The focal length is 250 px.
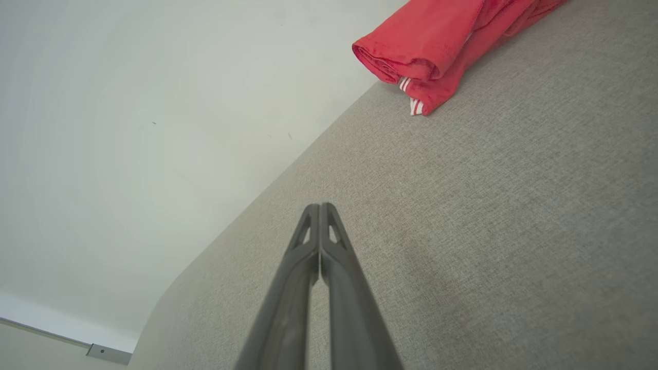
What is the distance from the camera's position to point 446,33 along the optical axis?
8.61 inches

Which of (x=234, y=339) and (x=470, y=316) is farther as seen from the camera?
(x=234, y=339)

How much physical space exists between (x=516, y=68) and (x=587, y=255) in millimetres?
183

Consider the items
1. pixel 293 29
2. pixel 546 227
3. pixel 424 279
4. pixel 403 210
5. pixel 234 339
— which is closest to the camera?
pixel 546 227

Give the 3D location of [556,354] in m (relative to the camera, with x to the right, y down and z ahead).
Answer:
(0.102, 0.068, 0.109)

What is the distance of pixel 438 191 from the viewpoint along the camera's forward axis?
0.20 meters

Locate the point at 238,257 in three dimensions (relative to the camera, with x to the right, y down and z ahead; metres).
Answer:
(-0.143, 0.082, 0.395)

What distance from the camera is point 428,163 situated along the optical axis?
0.23 meters

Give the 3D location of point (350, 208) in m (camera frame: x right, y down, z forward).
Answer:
(0.021, 0.004, 0.268)

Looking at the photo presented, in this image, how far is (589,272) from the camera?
0.379 ft

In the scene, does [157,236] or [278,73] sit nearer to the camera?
[278,73]

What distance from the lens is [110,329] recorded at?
89.9cm

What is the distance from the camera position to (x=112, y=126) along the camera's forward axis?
21.90 inches

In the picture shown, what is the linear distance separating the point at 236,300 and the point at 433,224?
0.25 meters

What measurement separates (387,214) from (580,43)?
0.667 feet

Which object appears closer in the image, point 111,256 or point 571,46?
point 571,46

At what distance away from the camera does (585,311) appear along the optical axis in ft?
0.36

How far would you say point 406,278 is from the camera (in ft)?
0.58

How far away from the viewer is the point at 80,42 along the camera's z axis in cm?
46.7

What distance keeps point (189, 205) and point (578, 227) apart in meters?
0.75

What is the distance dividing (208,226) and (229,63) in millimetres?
428

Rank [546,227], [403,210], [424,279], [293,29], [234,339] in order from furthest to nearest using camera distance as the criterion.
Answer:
1. [293,29]
2. [234,339]
3. [403,210]
4. [424,279]
5. [546,227]

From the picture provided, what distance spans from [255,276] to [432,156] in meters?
0.24
